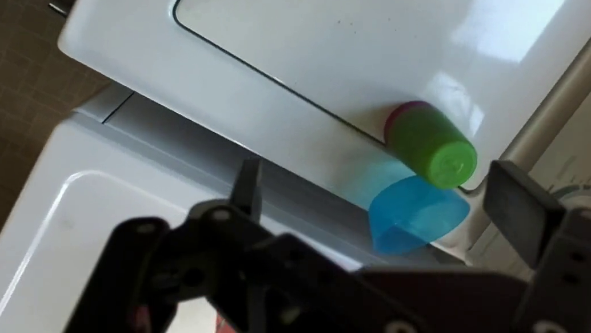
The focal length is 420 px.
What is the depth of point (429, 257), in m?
0.591
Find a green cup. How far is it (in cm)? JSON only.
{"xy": [430, 144], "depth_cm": 41.6}
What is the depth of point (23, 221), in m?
0.484
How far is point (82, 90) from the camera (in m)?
1.361
